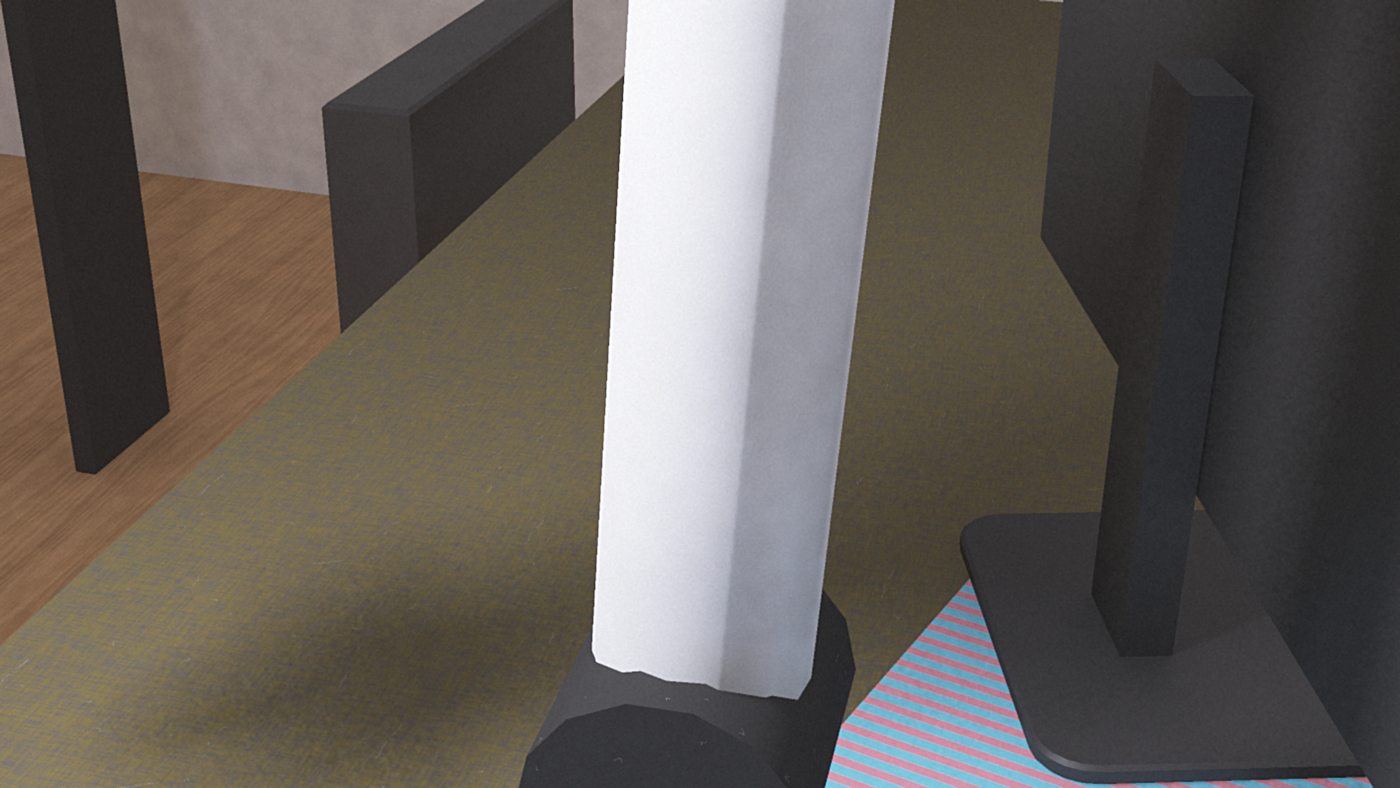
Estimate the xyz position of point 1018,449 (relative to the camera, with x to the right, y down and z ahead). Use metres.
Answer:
(0.185, 0.032, 1.065)

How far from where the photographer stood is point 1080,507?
1.004 meters

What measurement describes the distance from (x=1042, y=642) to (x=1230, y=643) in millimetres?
89

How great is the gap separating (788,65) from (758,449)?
11.1 centimetres

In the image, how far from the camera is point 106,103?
278.9cm

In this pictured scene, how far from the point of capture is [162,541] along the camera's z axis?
96.3 centimetres

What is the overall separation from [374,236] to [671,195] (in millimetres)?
1164

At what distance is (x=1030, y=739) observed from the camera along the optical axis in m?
0.802

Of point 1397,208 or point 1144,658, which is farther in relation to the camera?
point 1144,658

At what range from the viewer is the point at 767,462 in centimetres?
51.5

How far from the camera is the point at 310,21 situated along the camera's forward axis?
389.3cm

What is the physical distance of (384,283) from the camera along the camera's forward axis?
64.10 inches

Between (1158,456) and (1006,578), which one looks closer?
(1158,456)

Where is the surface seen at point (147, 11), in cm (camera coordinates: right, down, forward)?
(-121.0, -83.8, 401.0)

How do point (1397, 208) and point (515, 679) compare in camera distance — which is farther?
point (515, 679)

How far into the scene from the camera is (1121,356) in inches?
33.26

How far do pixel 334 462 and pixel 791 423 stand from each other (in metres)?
0.582

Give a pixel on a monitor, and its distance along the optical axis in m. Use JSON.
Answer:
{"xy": [1221, 402], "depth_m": 0.787}
